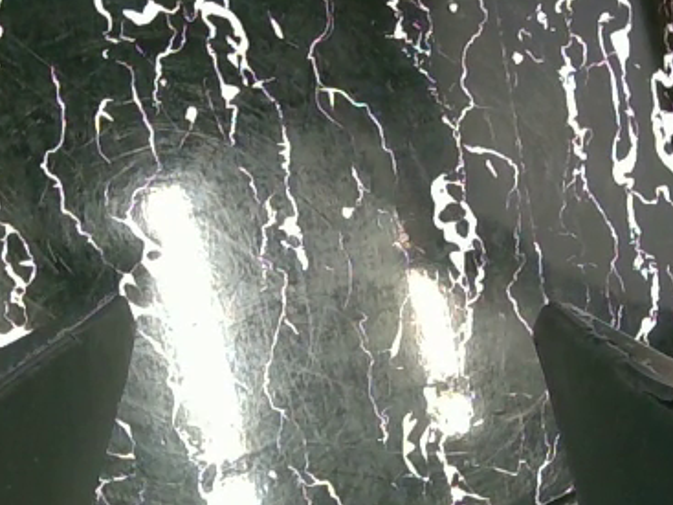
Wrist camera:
The surface at x=670, y=193 lies at roughly 453 mm from the camera.
The distance from the surface at x=402, y=136 to the surface at x=670, y=193 is 199 mm.
Checking the surface at x=430, y=491 against the surface at x=79, y=134, the farther from the camera turns out to be the surface at x=430, y=491.
The distance of the surface at x=248, y=410 from the surface at x=79, y=134 is about 148 mm.
The z-distance from the camera to the surface at x=402, y=136 is 370 mm.
A straight line from the surface at x=430, y=491 to the surface at x=217, y=351 would be 145 mm long.
Judging by eye, the surface at x=248, y=410 is 345 mm from the camera.
Judging by eye, the surface at x=215, y=33 is 327 mm from the camera.
